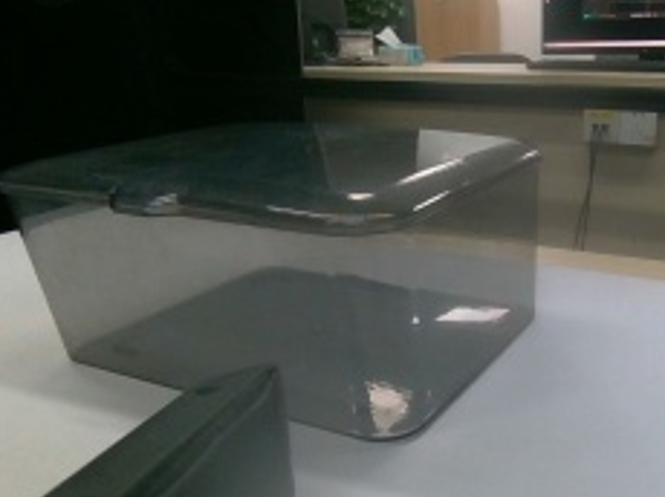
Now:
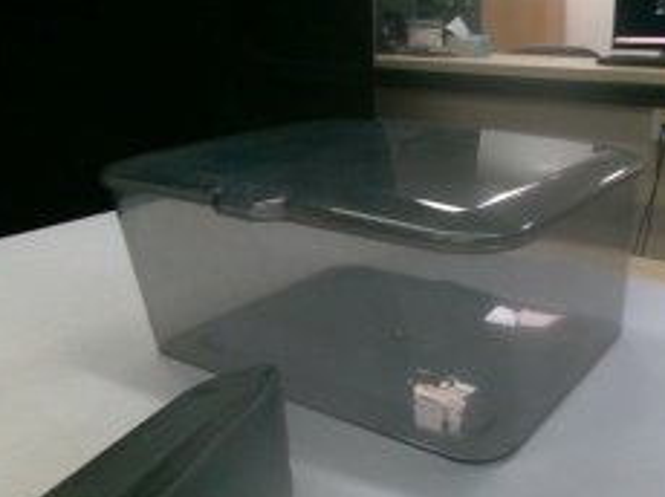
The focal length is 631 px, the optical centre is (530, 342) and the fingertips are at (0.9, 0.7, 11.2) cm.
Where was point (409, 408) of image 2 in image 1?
[322, 396]
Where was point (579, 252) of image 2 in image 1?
[483, 236]
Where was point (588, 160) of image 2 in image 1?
[489, 148]
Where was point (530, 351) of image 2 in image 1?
[441, 335]
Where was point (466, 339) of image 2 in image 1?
[381, 328]
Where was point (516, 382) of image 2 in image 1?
[425, 364]
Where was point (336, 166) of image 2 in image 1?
[236, 162]
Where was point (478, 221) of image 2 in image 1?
[372, 204]
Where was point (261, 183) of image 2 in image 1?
[157, 181]
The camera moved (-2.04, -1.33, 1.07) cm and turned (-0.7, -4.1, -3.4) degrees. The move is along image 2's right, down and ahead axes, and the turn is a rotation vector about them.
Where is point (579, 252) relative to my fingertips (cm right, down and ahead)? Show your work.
Match in image 1: (483, 236)
Lens distortion: small
Corrected for the turn = (483, 236) rotated by (0.7, 4.1, 3.4) degrees = (535, 227)
Parallax in x = 535 − 579 = -44 px
Pixels from centre = 535 − 530 = 5 px
Depth = (focal length × move right − pixels from centre × move ahead) ÷ parallax = (631 × (-2.04) − 5 × 1.07) ÷ (-44) = (-1287.24 − 5.35) ÷ (-44) = -1292.59 ÷ (-44) = 29.4 cm
Right of the camera = (x − centre x) × depth ÷ focal length = (579 − 530) × 29.4 ÷ 631 = 2.3 cm
Down from the camera = (y − centre y) × depth ÷ focal length = (252 − 342) × 29.4 ÷ 631 = -4.2 cm
From the fingertips = (right, down, depth) − fingertips = (2.3, -4.2, 29.4) − (0.9, 0.7, 11.2) = (1.4, -4.9, 18.2) cm
Between the fingers? no
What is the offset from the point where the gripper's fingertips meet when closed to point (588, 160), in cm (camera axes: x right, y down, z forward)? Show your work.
Match in image 1: (489, 148)
Lens distortion: small
Corrected for the turn = (489, 148) rotated by (0.7, 4.1, 3.4) degrees = (546, 139)
Parallax in x = 546 − 588 = -42 px
Pixels from centre = 546 − 530 = 16 px
Depth = (focal length × move right − pixels from centre × move ahead) ÷ parallax = (631 × (-2.04) − 16 × 1.07) ÷ (-42) = (-1287.24 − 17.12) ÷ (-42) = -1304.36 ÷ (-42) = 31.1 cm
Right of the camera = (x − centre x) × depth ÷ focal length = (588 − 530) × 31.1 ÷ 631 = 2.9 cm
Down from the camera = (y − centre y) × depth ÷ focal length = (160 − 342) × 31.1 ÷ 631 = -9.0 cm
From the fingertips = (right, down, depth) − fingertips = (2.9, -9.0, 31.1) − (0.9, 0.7, 11.2) = (2.0, -9.7, 19.9) cm
Between the fingers? no
